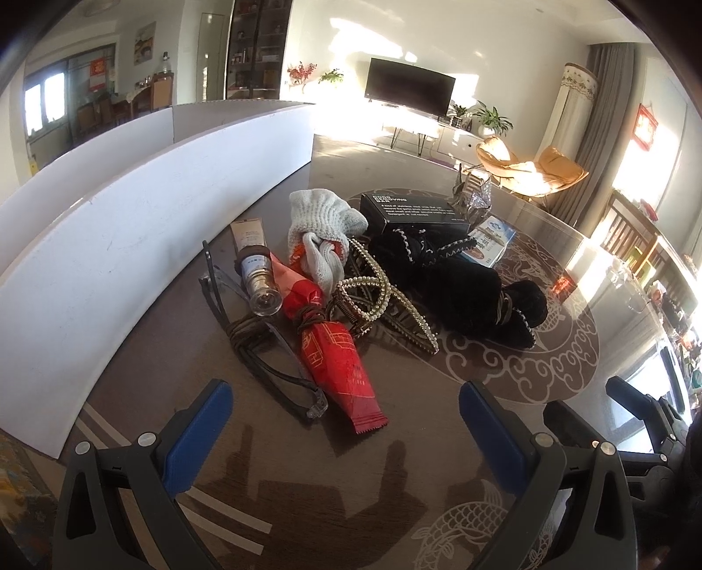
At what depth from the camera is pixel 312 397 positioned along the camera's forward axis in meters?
0.135

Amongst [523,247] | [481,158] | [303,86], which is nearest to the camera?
[523,247]

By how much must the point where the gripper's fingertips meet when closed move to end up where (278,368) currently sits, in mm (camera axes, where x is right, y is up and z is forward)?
(-36, -1, 12)

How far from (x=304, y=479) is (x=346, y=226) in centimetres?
16.5

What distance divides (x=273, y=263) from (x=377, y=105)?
2.873 m

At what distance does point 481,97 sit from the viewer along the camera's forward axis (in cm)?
185.1

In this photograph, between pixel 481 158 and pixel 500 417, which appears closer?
pixel 500 417

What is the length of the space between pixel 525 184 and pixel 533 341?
181.8 centimetres

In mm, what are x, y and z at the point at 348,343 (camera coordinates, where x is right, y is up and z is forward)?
(3, -20, 132)

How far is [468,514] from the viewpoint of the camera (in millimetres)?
96

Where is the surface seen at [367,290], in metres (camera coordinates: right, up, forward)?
(0.014, 0.007, 0.162)

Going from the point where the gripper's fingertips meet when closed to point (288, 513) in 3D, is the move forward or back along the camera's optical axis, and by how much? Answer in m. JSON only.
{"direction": "back", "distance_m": 0.038}

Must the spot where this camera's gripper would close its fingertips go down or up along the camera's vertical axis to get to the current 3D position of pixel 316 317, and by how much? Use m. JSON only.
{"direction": "up", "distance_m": 0.027}

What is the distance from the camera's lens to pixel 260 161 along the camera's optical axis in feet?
0.761

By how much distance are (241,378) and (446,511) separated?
130mm

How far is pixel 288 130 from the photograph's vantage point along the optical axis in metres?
0.255

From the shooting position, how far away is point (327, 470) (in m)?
0.110

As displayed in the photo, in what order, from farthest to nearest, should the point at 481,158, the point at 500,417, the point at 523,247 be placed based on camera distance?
the point at 481,158 > the point at 523,247 > the point at 500,417

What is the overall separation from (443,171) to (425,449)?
483 mm

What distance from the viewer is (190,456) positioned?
0.064 m

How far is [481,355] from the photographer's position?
167 millimetres

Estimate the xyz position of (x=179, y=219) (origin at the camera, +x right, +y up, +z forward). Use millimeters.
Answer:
(-114, 58, 157)

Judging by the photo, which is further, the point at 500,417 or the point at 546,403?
the point at 546,403

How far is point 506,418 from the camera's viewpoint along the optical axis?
0.071 metres

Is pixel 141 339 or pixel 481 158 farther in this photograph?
pixel 481 158

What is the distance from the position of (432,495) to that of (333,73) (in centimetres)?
318.9

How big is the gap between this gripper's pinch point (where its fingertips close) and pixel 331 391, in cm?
1.5
